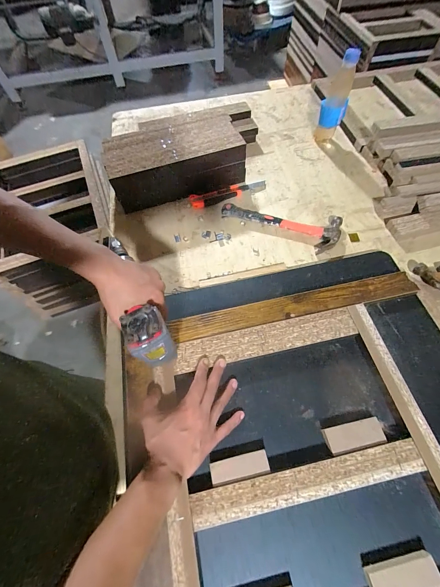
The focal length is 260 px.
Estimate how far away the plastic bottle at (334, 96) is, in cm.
65.4
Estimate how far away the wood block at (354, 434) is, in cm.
37.0
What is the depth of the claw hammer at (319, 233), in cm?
58.9
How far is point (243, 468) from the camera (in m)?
0.346
